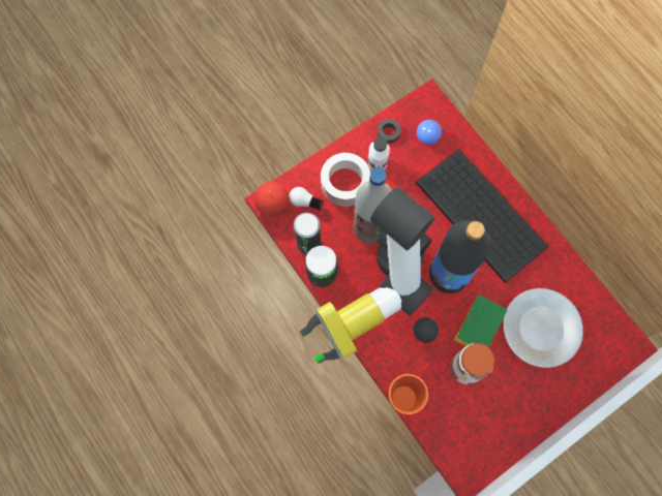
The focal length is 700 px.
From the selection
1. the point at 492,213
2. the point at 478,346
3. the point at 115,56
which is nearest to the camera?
the point at 478,346

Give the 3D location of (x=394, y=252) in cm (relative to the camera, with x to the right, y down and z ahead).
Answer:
(11.4, 0.8, 125.6)

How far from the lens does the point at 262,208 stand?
4.991 feet

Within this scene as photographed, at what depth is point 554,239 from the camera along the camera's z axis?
5.091 feet

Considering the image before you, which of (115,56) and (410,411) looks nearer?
(410,411)

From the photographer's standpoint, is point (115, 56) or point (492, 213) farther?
point (115, 56)

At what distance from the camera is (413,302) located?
136.7 cm

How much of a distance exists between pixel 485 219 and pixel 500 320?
0.765ft

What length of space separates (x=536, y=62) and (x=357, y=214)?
597 mm

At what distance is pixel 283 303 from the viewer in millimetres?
2432

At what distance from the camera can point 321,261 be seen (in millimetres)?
1430

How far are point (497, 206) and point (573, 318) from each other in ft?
0.970

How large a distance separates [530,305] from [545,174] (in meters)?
0.533

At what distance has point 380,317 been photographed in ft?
4.502

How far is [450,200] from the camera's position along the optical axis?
5.135ft

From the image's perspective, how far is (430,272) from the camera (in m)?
1.506

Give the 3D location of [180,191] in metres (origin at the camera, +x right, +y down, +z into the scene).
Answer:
(-0.540, -0.202, 2.554)

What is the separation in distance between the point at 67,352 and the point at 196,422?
0.494 m

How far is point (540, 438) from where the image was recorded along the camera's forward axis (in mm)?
1428

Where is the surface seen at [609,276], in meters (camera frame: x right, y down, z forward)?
(0.769, 0.079, 1.913)

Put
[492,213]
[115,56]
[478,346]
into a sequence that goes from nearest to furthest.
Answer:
[478,346]
[492,213]
[115,56]

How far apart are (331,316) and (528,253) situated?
47.8cm
